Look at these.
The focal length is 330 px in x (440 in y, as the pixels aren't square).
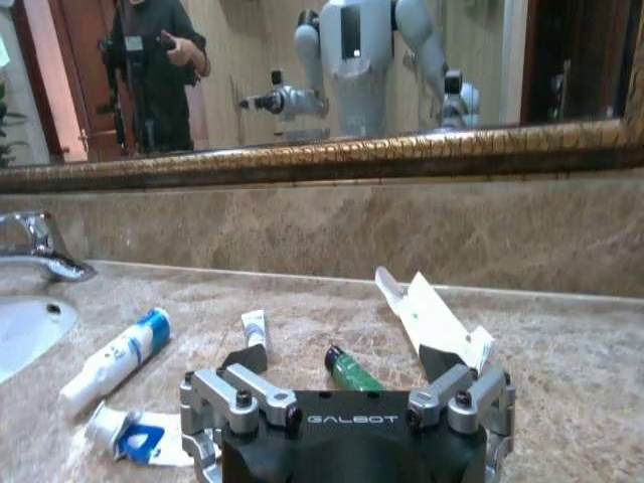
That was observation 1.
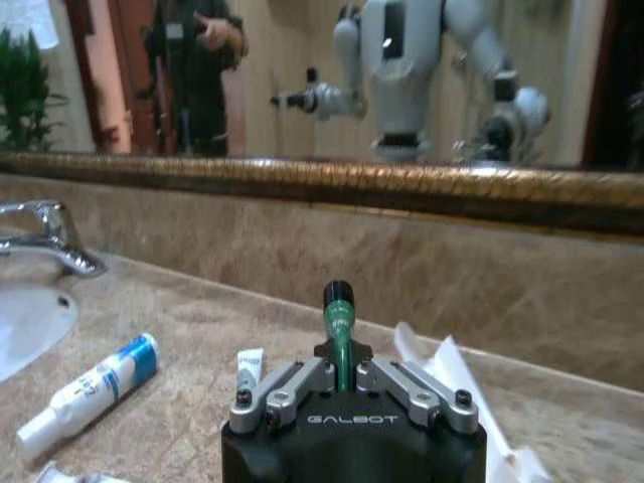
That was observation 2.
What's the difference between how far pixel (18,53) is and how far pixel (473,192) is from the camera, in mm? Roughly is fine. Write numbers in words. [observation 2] Seven hundred forty-four millimetres.
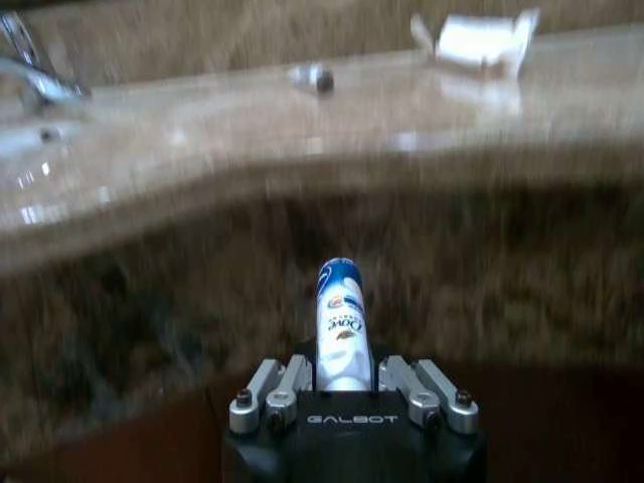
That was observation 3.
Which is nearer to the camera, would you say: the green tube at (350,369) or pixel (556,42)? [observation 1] The green tube at (350,369).
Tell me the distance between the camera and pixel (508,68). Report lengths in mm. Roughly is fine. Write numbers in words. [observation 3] Four hundred sixty millimetres.
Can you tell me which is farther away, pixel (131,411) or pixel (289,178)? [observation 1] Pixel (289,178).
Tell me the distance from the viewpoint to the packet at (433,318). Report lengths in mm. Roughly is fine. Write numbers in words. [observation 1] Four hundred eight millimetres.
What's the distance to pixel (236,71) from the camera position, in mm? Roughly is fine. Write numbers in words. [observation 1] Two thousand five hundred fifty-one millimetres.
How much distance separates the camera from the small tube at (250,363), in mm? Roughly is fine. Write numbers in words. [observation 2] Four hundred three millimetres.
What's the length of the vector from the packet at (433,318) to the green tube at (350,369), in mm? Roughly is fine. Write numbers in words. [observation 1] One hundred twenty-five millimetres.
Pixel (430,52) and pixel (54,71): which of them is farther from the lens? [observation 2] Pixel (54,71).
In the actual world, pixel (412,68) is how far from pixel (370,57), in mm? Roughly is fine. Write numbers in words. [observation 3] Ninety-five millimetres.
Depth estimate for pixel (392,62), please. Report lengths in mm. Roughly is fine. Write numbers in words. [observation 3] Five hundred seventy-six millimetres.
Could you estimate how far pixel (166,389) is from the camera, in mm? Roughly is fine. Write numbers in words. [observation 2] Four hundred millimetres.
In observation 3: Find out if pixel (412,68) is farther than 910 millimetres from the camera No.
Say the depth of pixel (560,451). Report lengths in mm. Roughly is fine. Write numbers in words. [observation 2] Three hundred five millimetres.
